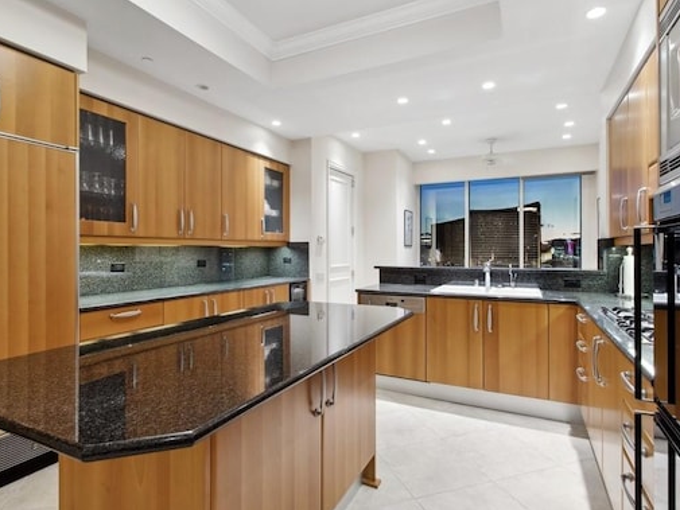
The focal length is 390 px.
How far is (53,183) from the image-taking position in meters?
2.09

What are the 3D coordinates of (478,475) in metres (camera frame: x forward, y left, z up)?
(2.21, -0.77, -1.22)

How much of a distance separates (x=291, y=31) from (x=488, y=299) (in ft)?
8.27

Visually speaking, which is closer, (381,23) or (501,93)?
(381,23)

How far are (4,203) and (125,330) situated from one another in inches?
42.6

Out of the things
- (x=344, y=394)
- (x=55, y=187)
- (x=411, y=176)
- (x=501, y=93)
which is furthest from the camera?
(x=411, y=176)

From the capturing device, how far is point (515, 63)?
278 centimetres

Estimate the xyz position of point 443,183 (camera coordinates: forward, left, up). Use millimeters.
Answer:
(6838, -1828, 1271)

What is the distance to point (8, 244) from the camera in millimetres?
1918

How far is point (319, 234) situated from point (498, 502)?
10.6ft

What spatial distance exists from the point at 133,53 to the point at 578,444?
391 cm

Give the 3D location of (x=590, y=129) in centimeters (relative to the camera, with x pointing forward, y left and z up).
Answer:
(496, -321, 161)

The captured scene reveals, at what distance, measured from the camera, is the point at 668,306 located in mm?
947

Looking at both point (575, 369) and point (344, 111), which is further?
point (344, 111)

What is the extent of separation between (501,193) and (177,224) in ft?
17.5

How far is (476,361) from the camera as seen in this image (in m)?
3.07

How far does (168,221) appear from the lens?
3.18 m

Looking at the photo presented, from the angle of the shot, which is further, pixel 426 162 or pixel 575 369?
pixel 426 162

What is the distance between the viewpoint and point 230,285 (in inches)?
149

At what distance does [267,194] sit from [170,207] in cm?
138

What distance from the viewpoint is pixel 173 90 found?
3.17 meters

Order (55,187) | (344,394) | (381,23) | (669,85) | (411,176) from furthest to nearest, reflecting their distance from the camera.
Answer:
(411,176)
(381,23)
(55,187)
(344,394)
(669,85)

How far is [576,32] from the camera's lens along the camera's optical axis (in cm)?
237
